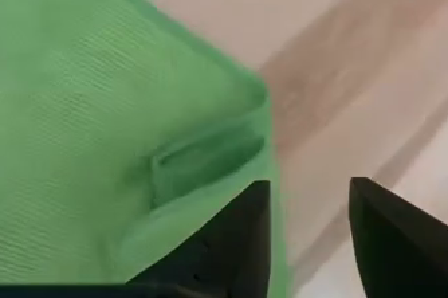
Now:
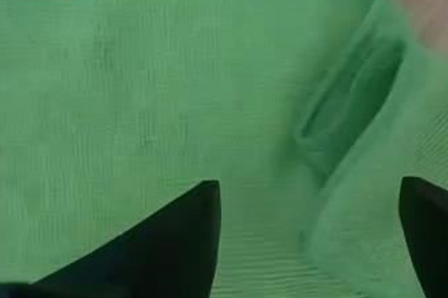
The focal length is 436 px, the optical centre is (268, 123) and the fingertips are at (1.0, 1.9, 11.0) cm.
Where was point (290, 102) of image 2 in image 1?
[162, 140]
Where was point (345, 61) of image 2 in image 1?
[218, 131]
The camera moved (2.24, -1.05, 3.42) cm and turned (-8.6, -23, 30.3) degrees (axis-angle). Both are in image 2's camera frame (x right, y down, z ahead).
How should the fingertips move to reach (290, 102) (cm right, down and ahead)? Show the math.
Same point in image 1: (162, 140)
Lens distortion: small
Corrected for the turn = (162, 140) rotated by (8.6, 23, -30.3) degrees = (338, 82)
Disparity in x = 338 - 290 = 48 px
Pixels from centre = 338 - 268 = 70 px
Depth = (focal length * move right - pixels from centre * move ahead) / disparity = (436 * 2.24 - 70 * 3.42) / 48 = (976.64 - 239.4) / 48 = 737.24 / 48 = 15.4 cm
Right of the camera = (x - centre x) * depth / focal length = (290 - 268) * 15.4 / 436 = 0.8 cm
Down from the camera = (y - centre y) * depth / focal length = (102 - 123) * 15.4 / 436 = -0.7 cm
Offset = (right, down, depth) - fingertips = (0.8, -0.7, 15.4) - (1.0, 1.9, 11.0) = (-0.2, -2.6, 4.4) cm
Between the fingers? no
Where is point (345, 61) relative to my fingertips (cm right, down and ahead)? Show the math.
Same point in image 1: (218, 131)
Lens distortion: small
Corrected for the turn = (218, 131) rotated by (8.6, 23, -30.3) degrees = (383, 45)
Disparity in x = 383 - 345 = 38 px
Pixels from centre = 383 - 268 = 115 px
Depth = (focal length * move right - pixels from centre * move ahead) / disparity = (436 * 2.24 - 115 * 3.42) / 38 = (976.64 - 393.3) / 38 = 583.34 / 38 = 15.4 cm
Right of the camera = (x - centre x) * depth / focal length = (345 - 268) * 15.4 / 436 = 2.7 cm
Down from the camera = (y - centre y) * depth / focal length = (61 - 123) * 15.4 / 436 = -2.2 cm
Offset = (right, down, depth) - fingertips = (2.7, -2.2, 15.4) - (1.0, 1.9, 11.0) = (1.7, -4.1, 4.4) cm
Between the fingers? no
